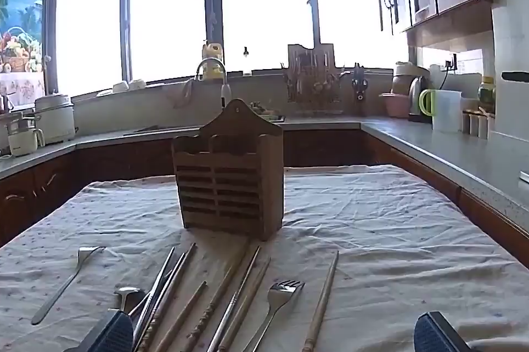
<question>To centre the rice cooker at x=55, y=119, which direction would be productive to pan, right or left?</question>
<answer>left</answer>
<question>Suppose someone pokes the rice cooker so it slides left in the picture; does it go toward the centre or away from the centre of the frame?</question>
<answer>away from the centre</answer>
